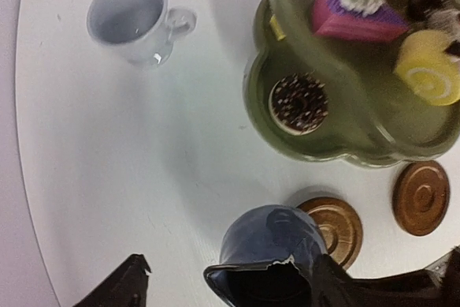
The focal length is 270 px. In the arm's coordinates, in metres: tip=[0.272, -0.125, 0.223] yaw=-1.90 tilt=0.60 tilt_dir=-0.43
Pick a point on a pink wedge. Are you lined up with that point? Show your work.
Pink wedge: pixel (354, 13)
Going straight down, the gripper lands at: (220, 206)
Gap right in the picture ≈ 0.087 m
Gap up in the picture ≈ 0.142 m
Picture right, in the arm's axes = (cos(yaw), sin(yaw)) = (cos(-1.90), sin(-1.90)) = (-0.323, -0.946)
Picture up, in the arm's axes = (-sin(yaw), cos(yaw)) = (0.946, -0.323)
Move = gap right × picture right + gap up × picture up = 0.087 × (-0.323, -0.946) + 0.142 × (0.946, -0.323) = (0.106, -0.128) m
Goal = tip + move = (0.272, -0.125) + (0.106, -0.128) = (0.378, -0.253) m
Distance to move = √(0.106² + (-0.128)²) = 0.166 m
Lined up (within 0.02 m)? 0.166 ≥ 0.02, so no
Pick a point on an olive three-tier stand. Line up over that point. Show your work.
Olive three-tier stand: pixel (302, 144)
Going straight down, the gripper lands at: (220, 206)
Gap right in the picture ≈ 0.096 m
Gap up in the picture ≈ 0.071 m
Picture right, in the arm's axes = (cos(yaw), sin(yaw)) = (cos(-1.90), sin(-1.90)) = (-0.323, -0.946)
Picture up, in the arm's axes = (-sin(yaw), cos(yaw)) = (0.946, -0.323)
Move = gap right × picture right + gap up × picture up = 0.096 × (-0.323, -0.946) + 0.071 × (0.946, -0.323) = (0.036, -0.114) m
Goal = tip + move = (0.272, -0.125) + (0.036, -0.114) = (0.308, -0.239) m
Distance to move = √(0.036² + (-0.114)²) = 0.120 m
Already lined up (within 0.02 m)? 0.120 ≥ 0.02, so no
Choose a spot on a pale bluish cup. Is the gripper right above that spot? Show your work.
Pale bluish cup: pixel (133, 17)
Going straight down, the gripper lands at: (220, 206)
Gap right in the picture ≈ -0.106 m
Gap up in the picture ≈ 0.214 m
Picture right, in the arm's axes = (cos(yaw), sin(yaw)) = (cos(-1.90), sin(-1.90)) = (-0.323, -0.946)
Picture up, in the arm's axes = (-sin(yaw), cos(yaw)) = (0.946, -0.323)
Move = gap right × picture right + gap up × picture up = -0.106 × (-0.323, -0.946) + 0.214 × (0.946, -0.323) = (0.237, 0.031) m
Goal = tip + move = (0.272, -0.125) + (0.237, 0.031) = (0.509, -0.094) m
Distance to move = √(0.237² + 0.031²) = 0.239 m
Lined up (within 0.02 m)? 0.239 ≥ 0.02, so no
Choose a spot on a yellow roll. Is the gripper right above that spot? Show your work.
Yellow roll: pixel (432, 73)
Going straight down, the gripper lands at: (220, 206)
Gap right in the picture ≈ 0.149 m
Gap up in the picture ≈ 0.103 m
Picture right, in the arm's axes = (cos(yaw), sin(yaw)) = (cos(-1.90), sin(-1.90)) = (-0.323, -0.946)
Picture up, in the arm's axes = (-sin(yaw), cos(yaw)) = (0.946, -0.323)
Move = gap right × picture right + gap up × picture up = 0.149 × (-0.323, -0.946) + 0.103 × (0.946, -0.323) = (0.049, -0.174) m
Goal = tip + move = (0.272, -0.125) + (0.049, -0.174) = (0.321, -0.299) m
Distance to move = √(0.049² + (-0.174)²) = 0.181 m
Lined up (within 0.02 m)? 0.181 ≥ 0.02, so no
